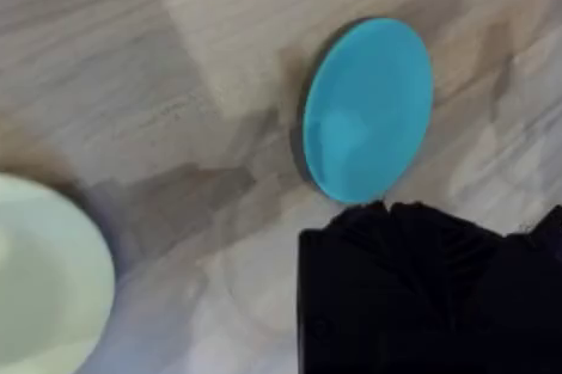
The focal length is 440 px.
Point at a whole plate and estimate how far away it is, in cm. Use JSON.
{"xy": [370, 97], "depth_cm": 27.2}
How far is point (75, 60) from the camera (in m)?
0.170
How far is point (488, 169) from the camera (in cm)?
41.0
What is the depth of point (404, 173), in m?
0.329
